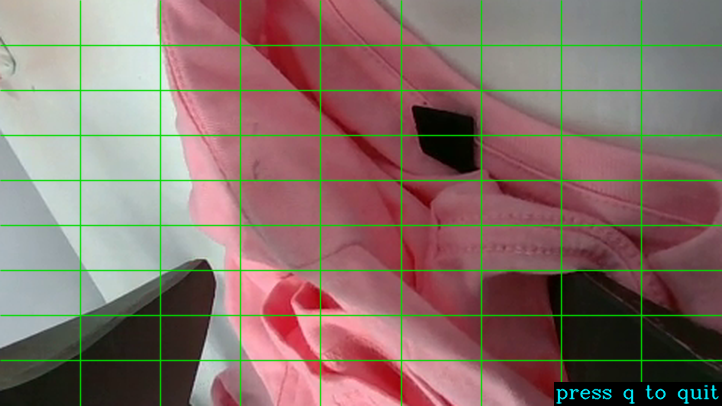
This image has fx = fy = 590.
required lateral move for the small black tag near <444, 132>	right
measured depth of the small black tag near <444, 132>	0.14 m
